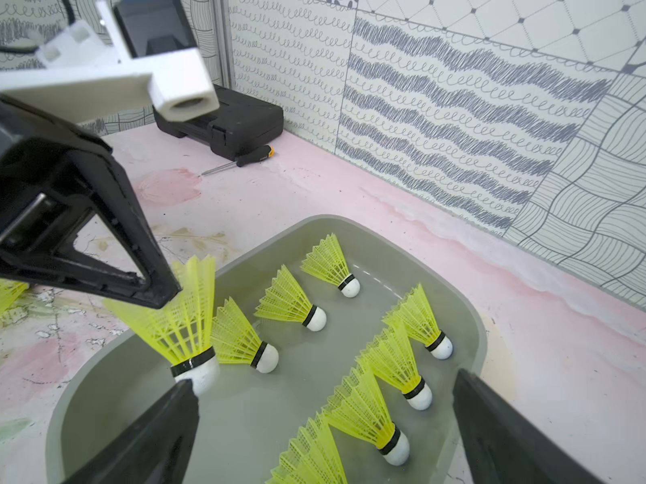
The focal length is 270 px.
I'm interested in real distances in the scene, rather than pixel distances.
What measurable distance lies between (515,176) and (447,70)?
0.685ft

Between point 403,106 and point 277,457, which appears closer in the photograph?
point 277,457

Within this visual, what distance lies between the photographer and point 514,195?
48.7cm

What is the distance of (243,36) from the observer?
69.8 cm

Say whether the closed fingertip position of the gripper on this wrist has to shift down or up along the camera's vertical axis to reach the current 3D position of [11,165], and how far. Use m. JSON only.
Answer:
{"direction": "up", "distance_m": 0.076}

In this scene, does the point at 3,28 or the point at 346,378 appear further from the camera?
the point at 3,28

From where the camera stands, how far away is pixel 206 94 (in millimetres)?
142

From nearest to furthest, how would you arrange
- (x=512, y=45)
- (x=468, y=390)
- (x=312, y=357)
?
(x=468, y=390) → (x=312, y=357) → (x=512, y=45)

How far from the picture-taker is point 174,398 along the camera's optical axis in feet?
0.275

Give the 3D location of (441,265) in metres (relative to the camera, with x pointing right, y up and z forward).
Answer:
(0.192, -0.035, 0.437)

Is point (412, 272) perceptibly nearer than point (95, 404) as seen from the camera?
No

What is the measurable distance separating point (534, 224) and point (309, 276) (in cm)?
42.6

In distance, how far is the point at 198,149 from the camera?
59.2 cm

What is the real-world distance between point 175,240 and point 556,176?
0.611 m

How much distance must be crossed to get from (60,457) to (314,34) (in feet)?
2.294

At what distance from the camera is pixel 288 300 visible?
1.015ft

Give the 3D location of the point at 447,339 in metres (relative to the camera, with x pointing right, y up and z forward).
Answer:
(0.145, -0.104, 0.315)

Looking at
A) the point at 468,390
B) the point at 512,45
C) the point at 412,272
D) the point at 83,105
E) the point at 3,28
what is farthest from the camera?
the point at 3,28

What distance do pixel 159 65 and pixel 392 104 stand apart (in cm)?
50.4

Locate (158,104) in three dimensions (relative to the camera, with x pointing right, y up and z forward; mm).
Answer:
(-83, 65, 136)

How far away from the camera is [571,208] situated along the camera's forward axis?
44.7 centimetres

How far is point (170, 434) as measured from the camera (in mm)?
80

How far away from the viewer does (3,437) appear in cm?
23.2

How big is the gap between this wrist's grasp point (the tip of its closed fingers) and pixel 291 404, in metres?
0.207

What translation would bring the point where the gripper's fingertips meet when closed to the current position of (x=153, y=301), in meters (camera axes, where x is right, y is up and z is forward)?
(-0.095, 0.018, 0.055)

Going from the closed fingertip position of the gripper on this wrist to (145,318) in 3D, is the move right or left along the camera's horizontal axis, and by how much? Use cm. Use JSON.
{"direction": "left", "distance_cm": 10.5}

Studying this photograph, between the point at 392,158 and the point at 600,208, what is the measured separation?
35.6cm
